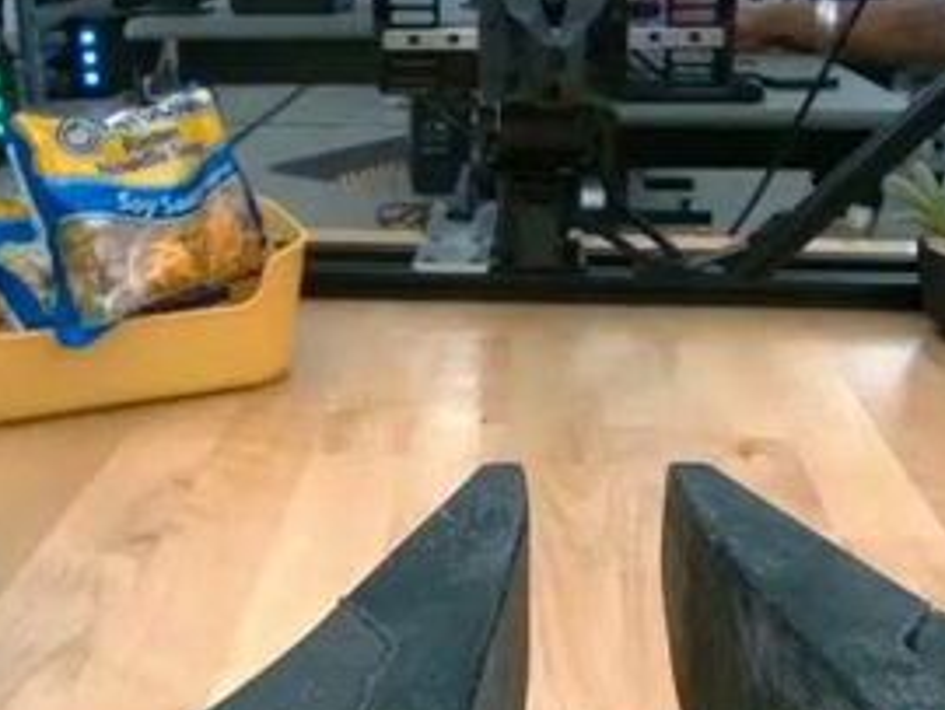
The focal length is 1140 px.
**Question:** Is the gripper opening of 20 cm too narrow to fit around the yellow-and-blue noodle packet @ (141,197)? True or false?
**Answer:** false

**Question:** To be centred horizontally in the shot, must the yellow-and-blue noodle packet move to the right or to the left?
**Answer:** right

